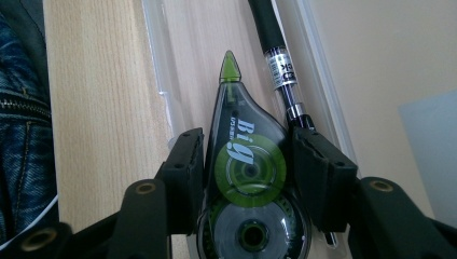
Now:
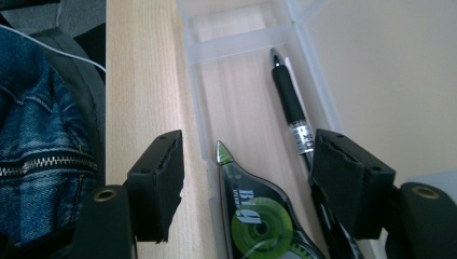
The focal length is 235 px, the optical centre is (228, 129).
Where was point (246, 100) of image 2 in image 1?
[215, 29]
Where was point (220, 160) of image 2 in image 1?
moved
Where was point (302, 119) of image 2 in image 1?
[281, 46]
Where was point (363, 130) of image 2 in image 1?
[351, 62]
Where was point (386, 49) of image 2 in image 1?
out of view
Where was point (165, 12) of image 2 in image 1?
out of view
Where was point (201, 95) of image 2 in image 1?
[161, 23]
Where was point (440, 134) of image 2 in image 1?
[437, 66]
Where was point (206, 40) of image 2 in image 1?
out of view
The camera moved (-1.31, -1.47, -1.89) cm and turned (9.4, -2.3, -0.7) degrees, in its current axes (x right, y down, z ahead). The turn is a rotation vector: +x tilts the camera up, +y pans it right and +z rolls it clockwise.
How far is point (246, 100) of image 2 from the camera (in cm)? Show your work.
In image 1: (215, 29)
Lens distortion: small
With the camera's turn undone = (215, 29) rotated by (-9.4, 2.3, 0.7) degrees = (226, 72)
Disparity in y = 72 − 100 = -28 px
Pixels from centre = 72 − 129 = -57 px
Depth = (focal length × move down − pixels from centre × move ahead) / disparity = (235 × (-1.47) − (-57) × (-1.89)) / (-28) = (-345.45 − 107.73) / (-28) = -453.18 / (-28) = 16.2 cm
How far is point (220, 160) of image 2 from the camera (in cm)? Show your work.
In image 1: it moved, so can't triangulate
Depth by eye ≈ 13.2 cm
